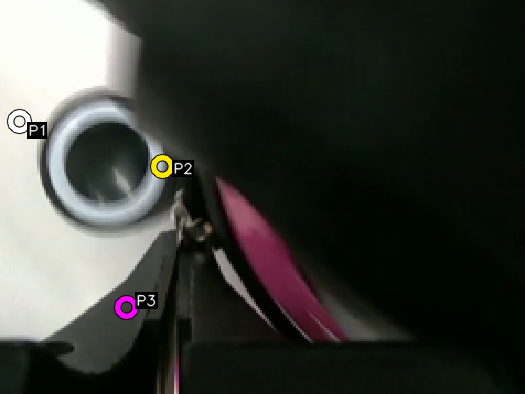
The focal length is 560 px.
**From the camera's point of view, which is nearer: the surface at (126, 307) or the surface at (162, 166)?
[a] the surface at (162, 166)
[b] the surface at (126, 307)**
[b]

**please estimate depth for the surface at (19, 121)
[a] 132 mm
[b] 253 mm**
[b]

